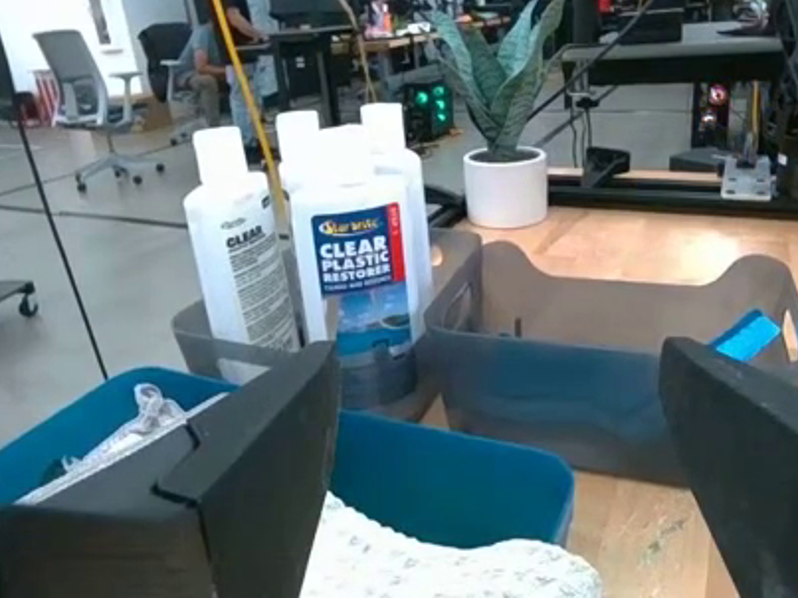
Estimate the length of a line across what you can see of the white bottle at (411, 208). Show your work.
Real size ≈ 11.6 cm
Edges: (379, 103), (433, 279)
Size in pixels = √((433 - 379)² + (279 - 103)²) = 184 px
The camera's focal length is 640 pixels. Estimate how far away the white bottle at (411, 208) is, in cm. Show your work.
Depth = focal length × real size / size in pixels = 640 × 11.6 / 184 = 40.3 cm
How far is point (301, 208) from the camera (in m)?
0.337
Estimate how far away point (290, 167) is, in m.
0.361
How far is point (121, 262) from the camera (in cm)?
313.5
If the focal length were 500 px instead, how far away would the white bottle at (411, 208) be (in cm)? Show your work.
Depth = focal length × real size / size in pixels = 500 × 11.6 / 184 = 31.5 cm
